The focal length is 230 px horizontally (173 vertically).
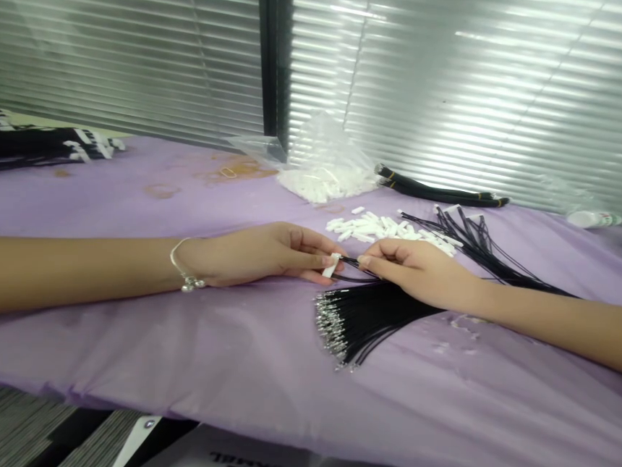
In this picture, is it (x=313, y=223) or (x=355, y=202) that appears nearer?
(x=313, y=223)

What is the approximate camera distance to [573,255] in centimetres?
30.4

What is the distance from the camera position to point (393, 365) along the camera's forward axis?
14.8 cm

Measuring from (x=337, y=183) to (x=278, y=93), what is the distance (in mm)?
313

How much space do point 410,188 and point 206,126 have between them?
0.56m

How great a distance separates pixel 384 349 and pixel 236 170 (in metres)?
0.51

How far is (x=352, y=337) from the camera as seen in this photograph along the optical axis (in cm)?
16.6

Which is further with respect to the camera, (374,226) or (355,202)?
(355,202)

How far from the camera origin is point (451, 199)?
1.634 ft

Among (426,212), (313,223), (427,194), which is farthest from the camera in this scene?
(427,194)

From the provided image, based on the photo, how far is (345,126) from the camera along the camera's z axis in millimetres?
559

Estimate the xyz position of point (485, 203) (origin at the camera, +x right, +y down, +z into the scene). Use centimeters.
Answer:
(41.8, -9.7, 49.1)

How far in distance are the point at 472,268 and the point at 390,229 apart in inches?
5.10

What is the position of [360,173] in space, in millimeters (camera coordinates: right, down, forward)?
(113, -180, 512)

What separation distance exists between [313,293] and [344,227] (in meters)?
0.15

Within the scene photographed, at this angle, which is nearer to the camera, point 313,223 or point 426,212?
point 313,223

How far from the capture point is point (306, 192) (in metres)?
0.42

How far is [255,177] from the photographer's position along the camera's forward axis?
1.609 feet

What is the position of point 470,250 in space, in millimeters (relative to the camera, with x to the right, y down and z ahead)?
(227, 32, 291)

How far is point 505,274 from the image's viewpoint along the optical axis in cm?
24.6

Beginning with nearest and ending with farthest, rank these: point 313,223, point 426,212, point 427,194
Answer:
point 313,223, point 426,212, point 427,194

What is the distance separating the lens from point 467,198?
0.50 m

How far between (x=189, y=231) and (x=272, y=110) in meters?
0.46
